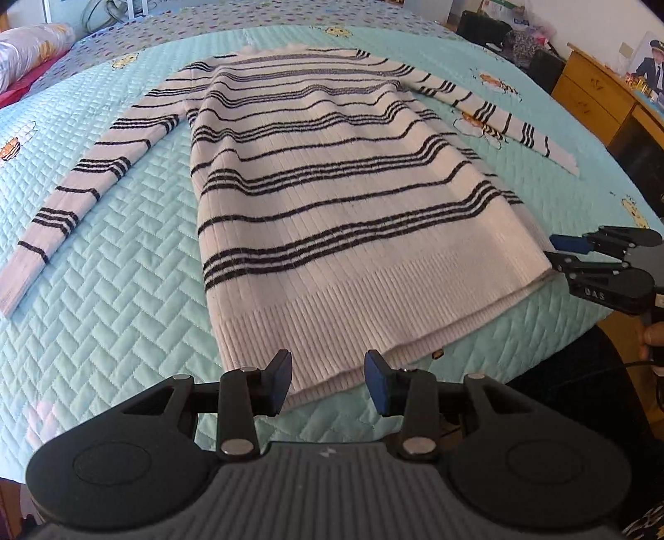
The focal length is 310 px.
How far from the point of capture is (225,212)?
234 mm

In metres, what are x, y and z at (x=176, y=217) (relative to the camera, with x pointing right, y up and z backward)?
(-0.144, 0.057, -0.259)

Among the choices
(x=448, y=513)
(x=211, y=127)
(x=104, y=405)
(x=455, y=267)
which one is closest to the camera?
(x=448, y=513)

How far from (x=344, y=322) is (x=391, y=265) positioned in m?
0.061

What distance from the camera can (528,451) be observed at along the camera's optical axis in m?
0.050

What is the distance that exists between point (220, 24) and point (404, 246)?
2.997ft

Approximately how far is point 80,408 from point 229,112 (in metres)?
0.355

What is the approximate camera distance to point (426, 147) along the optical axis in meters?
0.313

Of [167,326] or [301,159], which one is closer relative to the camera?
[167,326]

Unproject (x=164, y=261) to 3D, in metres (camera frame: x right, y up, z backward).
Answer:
(-0.140, 0.014, -0.234)

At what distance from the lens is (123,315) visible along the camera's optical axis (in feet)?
0.676

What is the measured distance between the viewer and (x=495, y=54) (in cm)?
72.3

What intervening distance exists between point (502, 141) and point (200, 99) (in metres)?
0.445

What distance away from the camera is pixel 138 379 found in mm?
180

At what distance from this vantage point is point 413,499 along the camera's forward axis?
44mm

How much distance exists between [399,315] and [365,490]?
170 mm

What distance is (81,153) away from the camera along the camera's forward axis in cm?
29.9

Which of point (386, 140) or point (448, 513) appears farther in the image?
point (386, 140)

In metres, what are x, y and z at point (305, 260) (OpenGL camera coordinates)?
(-0.018, 0.013, -0.225)

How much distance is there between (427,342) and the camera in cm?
21.0

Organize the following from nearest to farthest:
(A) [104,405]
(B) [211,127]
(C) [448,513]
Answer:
1. (C) [448,513]
2. (A) [104,405]
3. (B) [211,127]

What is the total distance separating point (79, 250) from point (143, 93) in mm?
337
